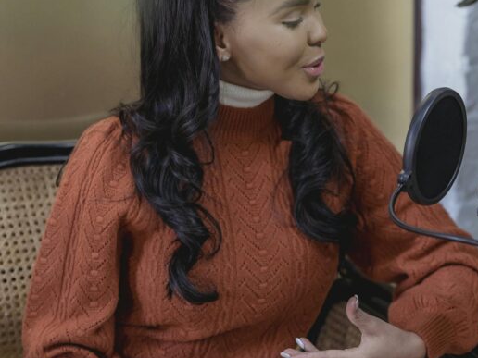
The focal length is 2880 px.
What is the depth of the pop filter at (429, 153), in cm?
345.2
